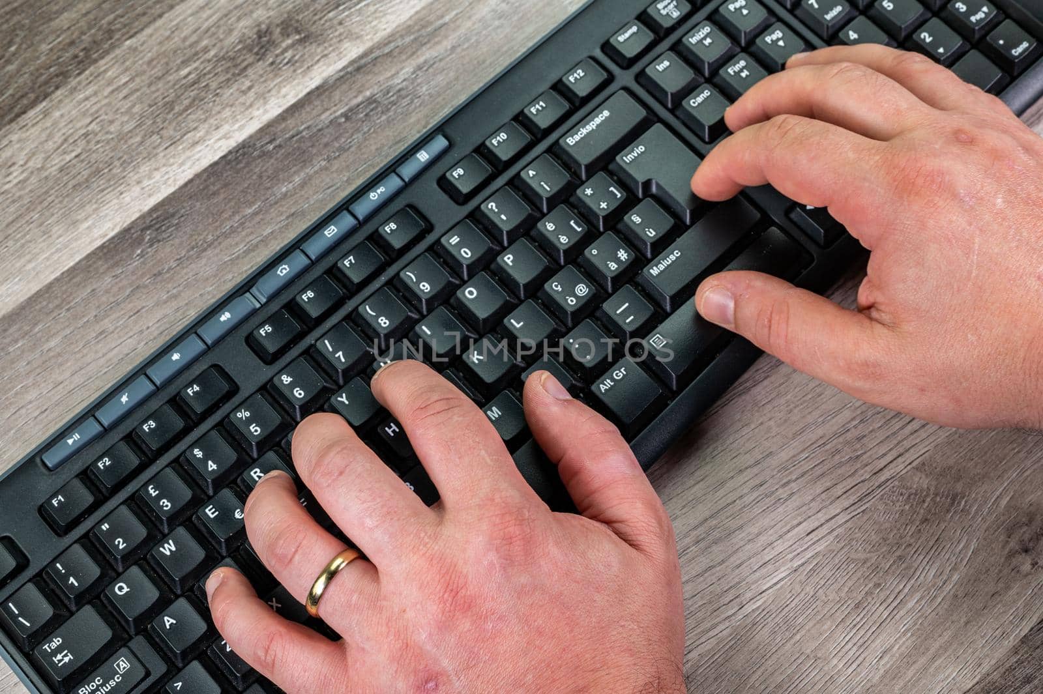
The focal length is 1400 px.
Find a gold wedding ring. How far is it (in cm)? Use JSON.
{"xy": [326, 579], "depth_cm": 43.4}
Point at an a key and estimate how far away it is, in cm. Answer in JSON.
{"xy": [696, 252], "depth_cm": 48.1}
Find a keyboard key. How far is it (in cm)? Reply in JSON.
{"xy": [603, 135], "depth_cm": 48.9}
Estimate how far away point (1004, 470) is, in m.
0.485
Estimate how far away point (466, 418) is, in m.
0.442
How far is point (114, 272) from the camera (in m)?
0.500
